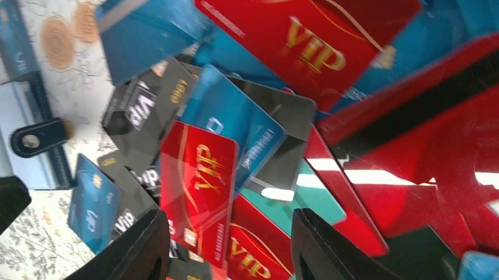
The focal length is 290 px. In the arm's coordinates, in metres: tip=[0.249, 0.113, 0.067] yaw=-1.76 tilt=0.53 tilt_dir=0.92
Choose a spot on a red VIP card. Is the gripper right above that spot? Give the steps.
Red VIP card: pixel (198, 156)
Spot straight below the gripper: (283, 172)
Offset right in the image ≈ -0.051 m
Offset up in the image ≈ 0.000 m
Image right, in the arm's axes = (cos(yaw), sin(yaw)) = (cos(-1.76), sin(-1.76)) = (-0.188, -0.982)
Image up, in the arm's axes = (-sin(yaw), cos(yaw)) = (0.982, -0.188)
Move = offset right * image right + offset up * image up = -0.051 * (-0.188, -0.982) + 0.000 * (0.982, -0.188) = (0.010, 0.050) m
Goal = tip + move = (0.249, 0.113) + (0.010, 0.050) = (0.259, 0.163) m
Length of the move = sqrt(0.010^2 + 0.050^2) = 0.051 m
Lined up (within 0.02 m)? 0.051 >= 0.02, so no
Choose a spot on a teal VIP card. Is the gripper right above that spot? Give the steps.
Teal VIP card: pixel (314, 198)
Spot straight below the gripper: (283, 172)
Offset right in the image ≈ 0.015 m
Offset up in the image ≈ -0.010 m
Image right, in the arm's axes = (cos(yaw), sin(yaw)) = (cos(-1.76), sin(-1.76)) = (-0.188, -0.982)
Image up, in the arm's axes = (-sin(yaw), cos(yaw)) = (0.982, -0.188)
Move = offset right * image right + offset up * image up = 0.015 * (-0.188, -0.982) + (-0.010) * (0.982, -0.188) = (-0.013, -0.013) m
Goal = tip + move = (0.249, 0.113) + (-0.013, -0.013) = (0.236, 0.100) m
Length of the move = sqrt((-0.013)^2 + (-0.013)^2) = 0.018 m
Lined up (within 0.02 m)? 0.018 < 0.02, so yes
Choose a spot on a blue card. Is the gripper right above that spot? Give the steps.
Blue card: pixel (95, 196)
Spot straight below the gripper: (283, 172)
Offset right in the image ≈ -0.159 m
Offset up in the image ≈ -0.053 m
Image right, in the arm's axes = (cos(yaw), sin(yaw)) = (cos(-1.76), sin(-1.76)) = (-0.188, -0.982)
Image up, in the arm's axes = (-sin(yaw), cos(yaw)) = (0.982, -0.188)
Move = offset right * image right + offset up * image up = -0.159 * (-0.188, -0.982) + (-0.053) * (0.982, -0.188) = (-0.022, 0.166) m
Goal = tip + move = (0.249, 0.113) + (-0.022, 0.166) = (0.227, 0.279) m
Length of the move = sqrt((-0.022)^2 + 0.166^2) = 0.167 m
Lined up (within 0.02 m)? 0.167 >= 0.02, so no
